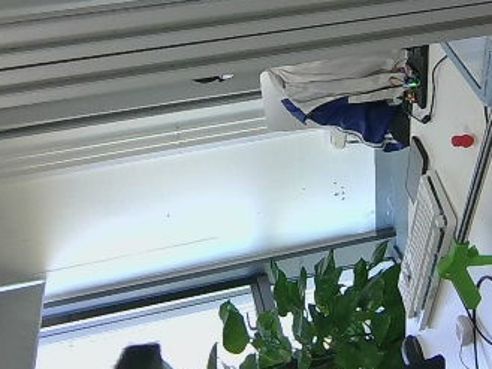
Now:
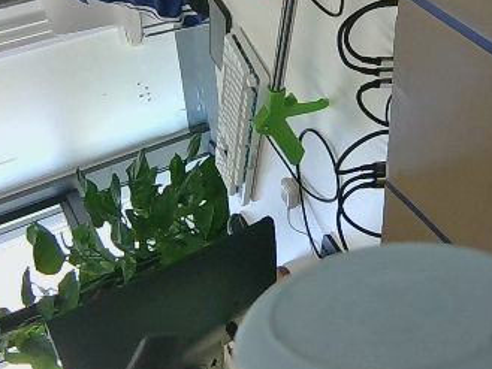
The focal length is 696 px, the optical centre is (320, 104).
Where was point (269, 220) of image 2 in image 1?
[441, 359]
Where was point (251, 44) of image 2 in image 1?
[444, 188]
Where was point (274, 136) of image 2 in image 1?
[454, 282]
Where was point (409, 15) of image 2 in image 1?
out of view
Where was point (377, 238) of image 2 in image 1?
out of view
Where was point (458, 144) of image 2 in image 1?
out of view
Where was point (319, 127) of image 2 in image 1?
out of view
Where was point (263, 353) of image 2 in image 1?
out of view
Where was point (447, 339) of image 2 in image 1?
out of view
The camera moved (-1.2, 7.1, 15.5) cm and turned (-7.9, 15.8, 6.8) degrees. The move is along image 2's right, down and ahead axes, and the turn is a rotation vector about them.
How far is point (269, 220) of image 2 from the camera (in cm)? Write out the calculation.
Match in image 1: (441, 359)
Lens distortion: small
Without the rotation = (441, 359) rotated by (7.9, -15.8, -6.8) degrees = (269, 248)
Parallax in y = 248 - 220 = 28 px
Pixels from centre = 248 - 104 = 144 px
Depth = (focal length * move down - pixels from centre * move ahead) / parallax = (696 * 7.1 - 144 * 15.5) / 28 = (4941.6 - 2232) / 28 = 2709.6 / 28 = 96.8 cm
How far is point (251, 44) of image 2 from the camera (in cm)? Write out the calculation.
Match in image 1: (444, 188)
Lens distortion: small
Without the rotation = (444, 188) rotated by (7.9, -15.8, -6.8) degrees = (254, 87)
Parallax in y = 87 - 44 = 43 px
Pixels from centre = 87 - 104 = -17 px
Depth = (focal length * move down - pixels from centre * move ahead) / parallax = (696 * 7.1 - (-17) * 15.5) / 43 = (4941.6 - (-263.5)) / 43 = 5205.1 / 43 = 121.0 cm
